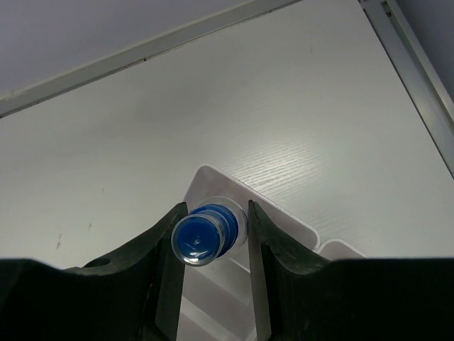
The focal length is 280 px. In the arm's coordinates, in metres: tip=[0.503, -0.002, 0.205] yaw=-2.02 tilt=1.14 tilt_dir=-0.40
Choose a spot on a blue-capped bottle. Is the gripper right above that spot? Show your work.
Blue-capped bottle: pixel (210, 234)
Where the gripper would land: (218, 208)
Error right in the picture ≈ 0.003 m
Error up in the picture ≈ -0.015 m
Picture right, in the arm's axes = (cos(yaw), sin(yaw)) = (cos(-2.02), sin(-2.02)) = (-0.434, -0.901)
Picture up, in the arm's axes = (-sin(yaw), cos(yaw)) = (0.901, -0.434)
Move = error right × picture right + error up × picture up = 0.003 × (-0.434, -0.901) + (-0.015) × (0.901, -0.434) = (-0.015, 0.004) m
New position = tip + move = (0.503, -0.002) + (-0.015, 0.004) = (0.488, 0.002) m
Length of the move = √((-0.015)² + 0.004²) = 0.016 m
Lined up (within 0.02 m)? 0.016 < 0.02, so yes
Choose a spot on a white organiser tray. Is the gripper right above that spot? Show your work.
White organiser tray: pixel (216, 302)
Where the gripper would land: (218, 208)
Error right in the picture ≈ -0.017 m
Error up in the picture ≈ -0.061 m
Picture right, in the arm's axes = (cos(yaw), sin(yaw)) = (cos(-2.02), sin(-2.02)) = (-0.434, -0.901)
Picture up, in the arm's axes = (-sin(yaw), cos(yaw)) = (0.901, -0.434)
Move = error right × picture right + error up × picture up = -0.017 × (-0.434, -0.901) + (-0.061) × (0.901, -0.434) = (-0.048, 0.042) m
New position = tip + move = (0.503, -0.002) + (-0.048, 0.042) = (0.455, 0.040) m
Length of the move = √((-0.048)² + 0.042²) = 0.064 m
Lined up (within 0.02 m)? 0.064 ≥ 0.02, so no
